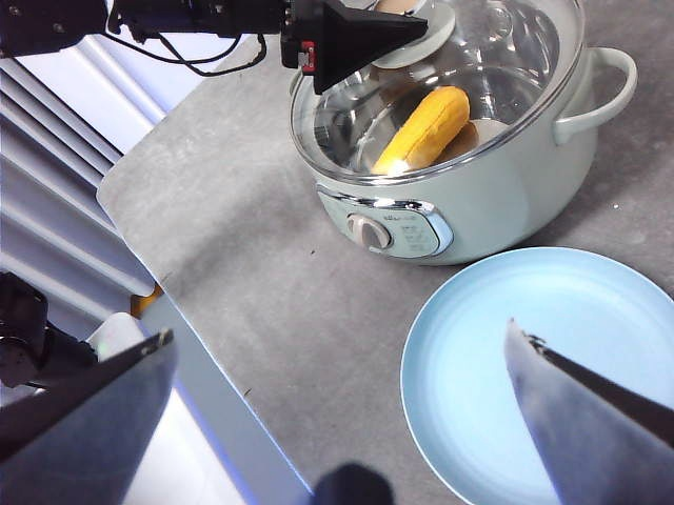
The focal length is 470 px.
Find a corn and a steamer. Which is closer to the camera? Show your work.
Corn: at (428, 130), depth: about 42.2 cm
Steamer: at (515, 199), depth: about 35.1 cm
Comparison: 35.1 < 42.2
Closer to the camera: steamer
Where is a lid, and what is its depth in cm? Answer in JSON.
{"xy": [504, 62], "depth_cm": 45.0}
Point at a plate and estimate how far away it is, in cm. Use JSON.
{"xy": [479, 358], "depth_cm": 37.4}
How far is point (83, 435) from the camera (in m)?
0.089
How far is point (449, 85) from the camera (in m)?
0.483
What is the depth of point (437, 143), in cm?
43.2
